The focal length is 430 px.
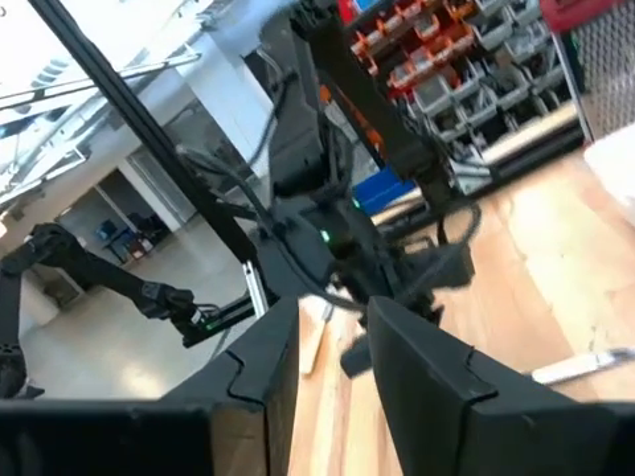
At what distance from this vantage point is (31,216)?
15.489 ft

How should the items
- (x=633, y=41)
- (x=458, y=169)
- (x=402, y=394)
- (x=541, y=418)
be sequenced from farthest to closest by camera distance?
(x=458, y=169) > (x=633, y=41) > (x=402, y=394) > (x=541, y=418)

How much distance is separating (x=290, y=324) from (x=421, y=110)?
8.101ft

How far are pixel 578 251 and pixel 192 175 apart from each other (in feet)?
1.987

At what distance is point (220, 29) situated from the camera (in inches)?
190.66

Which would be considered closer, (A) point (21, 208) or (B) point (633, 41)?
(B) point (633, 41)

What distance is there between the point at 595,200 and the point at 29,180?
543.7 cm

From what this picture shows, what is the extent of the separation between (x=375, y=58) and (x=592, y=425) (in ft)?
8.465

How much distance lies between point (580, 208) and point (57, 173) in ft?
17.601

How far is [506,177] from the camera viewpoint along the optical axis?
27.80 inches

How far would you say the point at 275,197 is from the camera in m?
0.373

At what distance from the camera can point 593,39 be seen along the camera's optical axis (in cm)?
51.9

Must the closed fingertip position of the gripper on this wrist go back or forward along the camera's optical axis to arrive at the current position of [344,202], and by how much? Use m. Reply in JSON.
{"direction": "forward", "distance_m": 0.262}

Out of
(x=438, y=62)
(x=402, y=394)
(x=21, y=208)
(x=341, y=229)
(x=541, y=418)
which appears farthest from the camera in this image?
(x=21, y=208)

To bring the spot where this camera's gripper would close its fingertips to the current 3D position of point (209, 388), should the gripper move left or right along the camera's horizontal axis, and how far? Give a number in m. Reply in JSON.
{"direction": "left", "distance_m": 0.019}

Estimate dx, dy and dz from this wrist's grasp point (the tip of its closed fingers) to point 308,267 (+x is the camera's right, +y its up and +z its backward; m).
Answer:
(-0.011, -0.003, -0.218)

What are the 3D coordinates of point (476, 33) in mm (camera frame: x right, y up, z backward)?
(774, 998, -2143)

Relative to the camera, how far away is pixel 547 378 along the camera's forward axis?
389 mm

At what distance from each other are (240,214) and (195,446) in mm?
792

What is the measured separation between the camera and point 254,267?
33.36 inches

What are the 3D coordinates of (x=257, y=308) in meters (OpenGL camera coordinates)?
(-0.116, -0.135, -0.811)

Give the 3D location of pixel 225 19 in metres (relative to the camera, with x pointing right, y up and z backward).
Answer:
(-1.045, 2.477, -4.795)

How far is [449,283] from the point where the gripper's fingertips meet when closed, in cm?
28.9

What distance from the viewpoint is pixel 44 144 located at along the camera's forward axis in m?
4.606

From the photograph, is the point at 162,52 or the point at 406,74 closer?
the point at 406,74

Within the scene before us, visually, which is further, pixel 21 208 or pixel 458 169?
pixel 21 208

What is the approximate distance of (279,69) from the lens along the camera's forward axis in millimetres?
464
